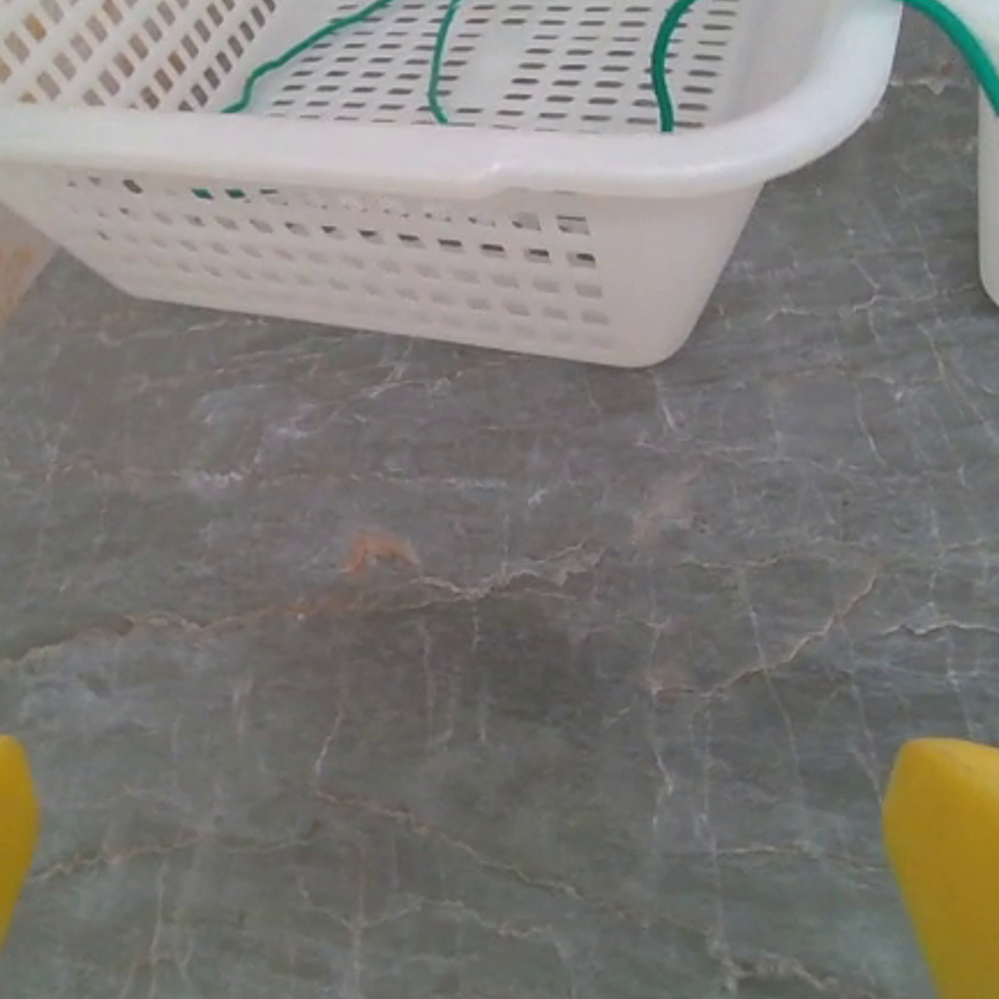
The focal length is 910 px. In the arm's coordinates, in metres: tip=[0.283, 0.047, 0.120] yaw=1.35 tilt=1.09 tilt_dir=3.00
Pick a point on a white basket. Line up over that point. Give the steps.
White basket: at (409, 153)
Where the gripper would land: (545, 939)
Offset right in the image ≈ -0.009 m
Offset up in the image ≈ 0.115 m
Image right, in the arm's axes = (cos(yaw), sin(yaw)) = (cos(1.35), sin(1.35)) = (0.219, 0.976)
Image up, in the arm's axes = (-sin(yaw), cos(yaw)) = (-0.976, 0.219)
Move = offset right × image right + offset up × image up = -0.009 × (0.219, 0.976) + 0.115 × (-0.976, 0.219) = (-0.114, 0.016) m
Target = tip + move = (0.283, 0.047) + (-0.114, 0.016) = (0.169, 0.063) m
Length of the move = √((-0.114)² + 0.016²) = 0.115 m
Already lined up (within 0.02 m)? 0.115 ≥ 0.02, so no
